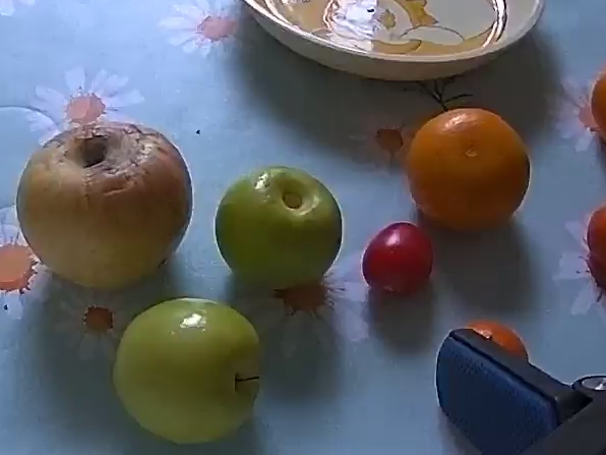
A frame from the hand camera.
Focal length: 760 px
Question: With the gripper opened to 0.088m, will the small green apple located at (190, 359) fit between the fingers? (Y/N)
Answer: Y

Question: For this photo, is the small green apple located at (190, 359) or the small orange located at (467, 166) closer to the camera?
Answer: The small green apple

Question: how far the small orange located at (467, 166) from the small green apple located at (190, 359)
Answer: 15.3cm

